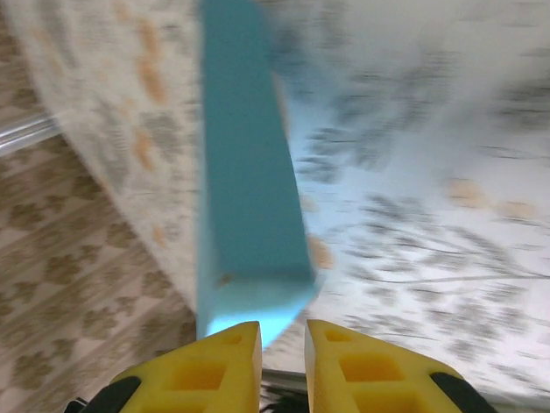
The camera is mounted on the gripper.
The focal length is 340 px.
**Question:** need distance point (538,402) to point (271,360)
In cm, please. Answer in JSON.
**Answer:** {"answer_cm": 35.4}

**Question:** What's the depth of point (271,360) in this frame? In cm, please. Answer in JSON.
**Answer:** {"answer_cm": 46.8}

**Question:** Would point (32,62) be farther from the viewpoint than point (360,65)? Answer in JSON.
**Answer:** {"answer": true}

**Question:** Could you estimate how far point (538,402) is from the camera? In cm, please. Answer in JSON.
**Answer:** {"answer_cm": 16.0}

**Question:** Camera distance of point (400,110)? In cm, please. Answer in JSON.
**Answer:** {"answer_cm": 13.5}

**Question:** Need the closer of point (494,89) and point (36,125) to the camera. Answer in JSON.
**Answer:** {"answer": "point (494,89)"}

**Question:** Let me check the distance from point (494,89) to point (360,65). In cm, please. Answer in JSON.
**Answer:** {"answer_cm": 5.1}

